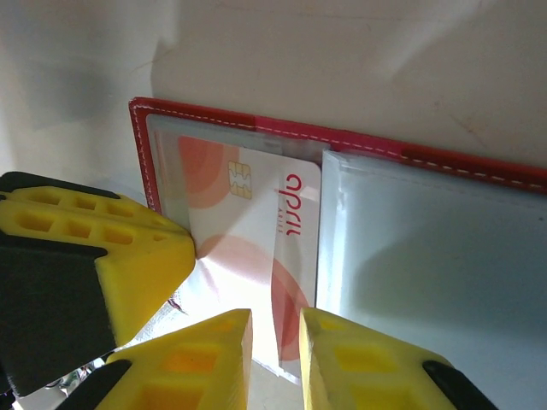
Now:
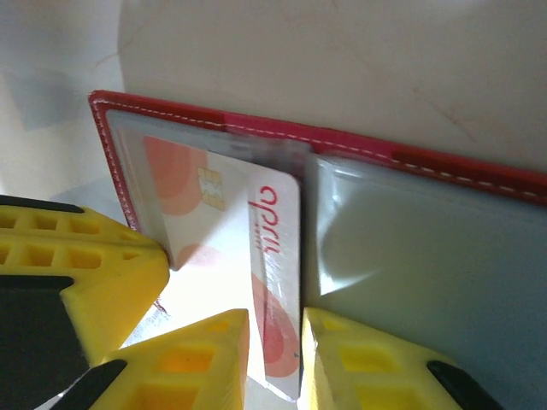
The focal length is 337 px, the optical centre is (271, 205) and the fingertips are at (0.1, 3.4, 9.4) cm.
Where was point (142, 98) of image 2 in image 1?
[180, 104]
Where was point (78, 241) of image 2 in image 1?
[113, 221]
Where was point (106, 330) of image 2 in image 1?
[133, 303]
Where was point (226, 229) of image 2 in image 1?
[251, 217]
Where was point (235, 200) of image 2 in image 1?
[262, 189]
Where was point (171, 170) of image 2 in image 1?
[203, 167]
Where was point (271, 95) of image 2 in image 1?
[299, 102]
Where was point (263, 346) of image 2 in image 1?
[276, 330]
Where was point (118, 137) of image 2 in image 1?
[154, 139]
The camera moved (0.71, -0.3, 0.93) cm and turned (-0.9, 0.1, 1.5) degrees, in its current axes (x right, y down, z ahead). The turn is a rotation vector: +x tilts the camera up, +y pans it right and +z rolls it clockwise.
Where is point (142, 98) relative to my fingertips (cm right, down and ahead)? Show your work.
In image 1: (180, 104)
Lens distortion: small
Without the rotation = (180, 104) rotated by (0.9, -0.1, -1.5) degrees = (176, 101)
Parallax in x = 176 - 142 = 34 px
Pixels from centre = 176 - 271 = -95 px
Depth = (focal length * move right - pixels from centre * move ahead) / parallax = (337 * 0.71 - (-95) * 0.93) / 34 = (239.27 - (-88.35)) / 34 = 327.62 / 34 = 9.6 cm
Right of the camera = (x - centre x) * depth / focal length = (142 - 271) * 9.6 / 337 = -3.7 cm
Down from the camera = (y - centre y) * depth / focal length = (98 - 205) * 9.6 / 337 = -3.0 cm
From the fingertips = (right, down, depth) - fingertips = (-3.7, -3.0, 9.6) - (0.1, 3.4, 9.4) = (-3.8, -6.4, 0.2) cm
Between the fingers? no
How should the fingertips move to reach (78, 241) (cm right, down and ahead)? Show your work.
In image 1: (113, 221)
Lens distortion: small
Without the rotation = (113, 221) rotated by (0.9, -0.1, -1.5) degrees = (113, 220)
Parallax in x = 113 - 78 = 35 px
Pixels from centre = 113 - 271 = -158 px
Depth = (focal length * move right - pixels from centre * move ahead) / parallax = (337 * 0.71 - (-158) * 0.93) / 35 = (239.27 - (-146.94)) / 35 = 386.21 / 35 = 11.0 cm
Right of the camera = (x - centre x) * depth / focal length = (78 - 271) * 11.0 / 337 = -6.3 cm
Down from the camera = (y - centre y) * depth / focal length = (241 - 205) * 11.0 / 337 = 1.2 cm
From the fingertips = (right, down, depth) - fingertips = (-6.3, 1.2, 11.0) - (0.1, 3.4, 9.4) = (-6.4, -2.2, 1.6) cm
Between the fingers? no
